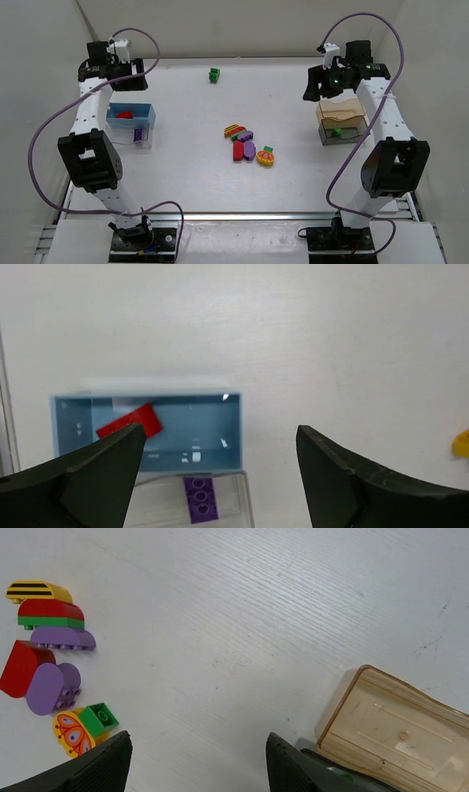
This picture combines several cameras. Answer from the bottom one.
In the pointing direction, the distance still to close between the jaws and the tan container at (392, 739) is 8.8 centimeters.
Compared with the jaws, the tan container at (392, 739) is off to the right.
